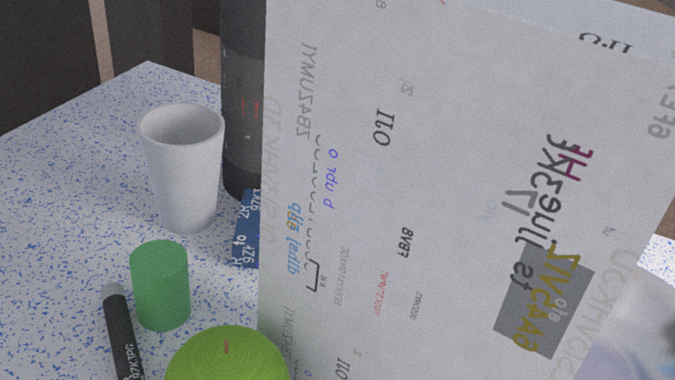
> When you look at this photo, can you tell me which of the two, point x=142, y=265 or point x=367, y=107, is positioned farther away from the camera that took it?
point x=142, y=265
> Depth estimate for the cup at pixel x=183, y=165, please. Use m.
0.487
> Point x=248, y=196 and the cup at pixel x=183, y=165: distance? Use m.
0.082
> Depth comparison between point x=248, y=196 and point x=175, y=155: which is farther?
point x=248, y=196
